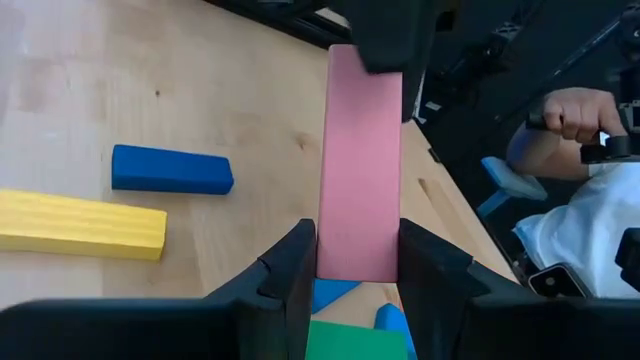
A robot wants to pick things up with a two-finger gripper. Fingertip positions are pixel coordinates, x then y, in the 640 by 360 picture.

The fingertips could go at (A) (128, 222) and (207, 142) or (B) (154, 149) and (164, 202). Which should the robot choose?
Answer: B

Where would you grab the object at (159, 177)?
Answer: [[93, 167], [238, 183]]

